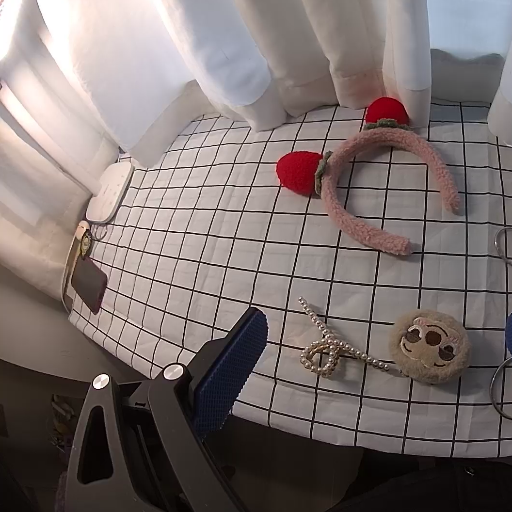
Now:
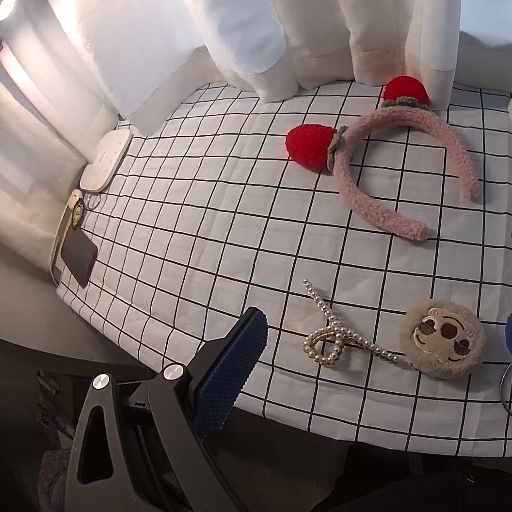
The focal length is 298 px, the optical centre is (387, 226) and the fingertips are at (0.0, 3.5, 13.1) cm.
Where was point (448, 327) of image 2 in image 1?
[432, 334]
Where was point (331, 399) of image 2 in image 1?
[330, 407]
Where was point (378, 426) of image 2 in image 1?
[375, 431]
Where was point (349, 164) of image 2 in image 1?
[336, 187]
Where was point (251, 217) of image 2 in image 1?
[249, 242]
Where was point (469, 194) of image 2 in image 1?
[450, 207]
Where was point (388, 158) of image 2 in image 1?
[373, 179]
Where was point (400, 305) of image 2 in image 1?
[389, 316]
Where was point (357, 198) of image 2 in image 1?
[344, 219]
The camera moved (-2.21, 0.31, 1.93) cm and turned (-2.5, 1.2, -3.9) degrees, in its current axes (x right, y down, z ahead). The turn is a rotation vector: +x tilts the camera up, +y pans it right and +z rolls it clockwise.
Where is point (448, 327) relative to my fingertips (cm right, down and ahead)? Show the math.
Match in image 1: (432, 334)
Lens distortion: small
With the camera's turn undone = (432, 334) rotated by (2.5, -1.2, 3.9) degrees = (418, 322)
Disparity in x = 418 - 448 = -30 px
Pixels from centre = 418 - 387 = 31 px
Depth = (focal length * move right - pixels from centre * move ahead) / disparity = (298 * (-2.21) - 31 * 1.93) / (-30) = (-658.58 - 59.83) / (-30) = -718.41 / (-30) = 23.9 cm
Right of the camera ~ 5.2 cm
Down from the camera ~ 8.5 cm
From the fingertips = (right, down, depth) - fingertips = (5.2, 8.5, 23.9) - (0.0, 3.5, 13.1) = (5.2, 5.0, 10.8) cm
Between the fingers? no
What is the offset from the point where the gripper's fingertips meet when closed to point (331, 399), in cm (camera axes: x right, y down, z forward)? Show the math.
Match in image 1: (330, 407)
Lens distortion: too large to triangulate
Estimated depth ~ 24.5 cm
Right of the camera ~ -5.2 cm
Down from the camera ~ 16.3 cm
From the fingertips = (right, down, depth) - fingertips = (-5.2, 16.3, 24.5) - (0.0, 3.5, 13.1) = (-5.2, 12.8, 11.4) cm
Between the fingers? no
